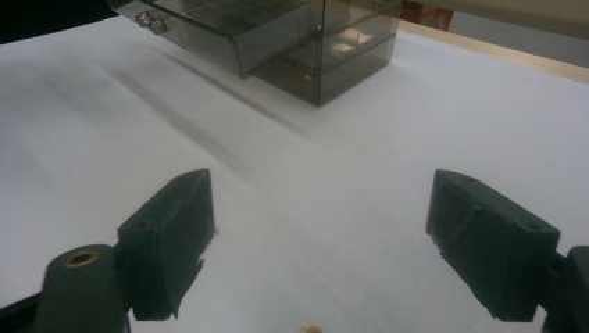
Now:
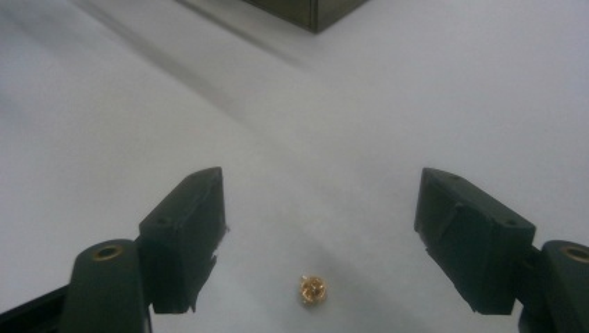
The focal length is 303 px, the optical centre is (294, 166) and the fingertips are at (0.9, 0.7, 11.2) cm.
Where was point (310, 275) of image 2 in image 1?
[310, 325]
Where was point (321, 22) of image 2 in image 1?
[323, 97]
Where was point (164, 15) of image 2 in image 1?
[187, 87]
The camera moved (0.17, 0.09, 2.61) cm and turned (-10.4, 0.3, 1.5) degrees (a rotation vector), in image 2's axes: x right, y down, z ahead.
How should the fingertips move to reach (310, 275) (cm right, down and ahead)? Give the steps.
Match in image 1: (310, 325)
Lens distortion: small
Without the rotation = (310, 325) rotated by (10.4, -0.3, -1.5) degrees = (310, 260)
Parallax in y = 260 - 275 = -15 px
Pixels from centre = 260 - 166 = 94 px
Depth = (focal length · move down - pixels from centre · move ahead) / parallax = (303 · 0.09 - 94 · 2.61) / (-15) = (27.27 - 245.34) / (-15) = -218.07 / (-15) = 14.5 cm
Right of the camera = (x - centre x) · depth / focal length = (310 - 294) · 14.5 / 303 = 0.8 cm
Down from the camera = (y - centre y) · depth / focal length = (275 - 166) · 14.5 / 303 = 5.2 cm
From the fingertips = (right, down, depth) - fingertips = (0.8, 5.2, 14.5) - (0.9, 0.7, 11.2) = (-0.1, 4.5, 3.3) cm
Between the fingers? no
